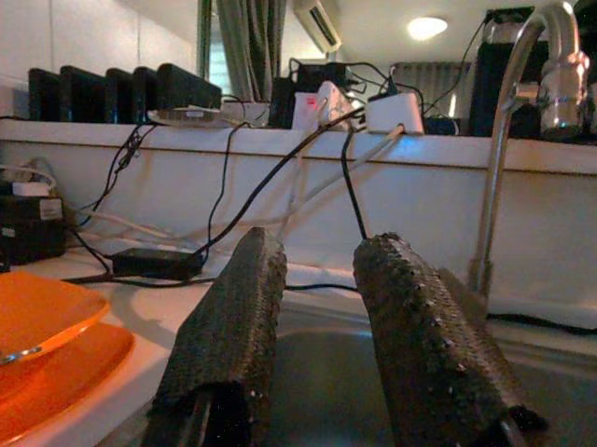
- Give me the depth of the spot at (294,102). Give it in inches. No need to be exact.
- Approx. 23 inches
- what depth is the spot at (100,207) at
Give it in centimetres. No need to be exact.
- Approx. 67 centimetres
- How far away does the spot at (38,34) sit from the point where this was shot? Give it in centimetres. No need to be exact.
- Approx. 81 centimetres
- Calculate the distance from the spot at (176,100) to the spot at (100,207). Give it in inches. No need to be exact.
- Approx. 9 inches
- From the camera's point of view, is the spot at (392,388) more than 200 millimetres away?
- No
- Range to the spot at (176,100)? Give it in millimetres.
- Approx. 657 millimetres
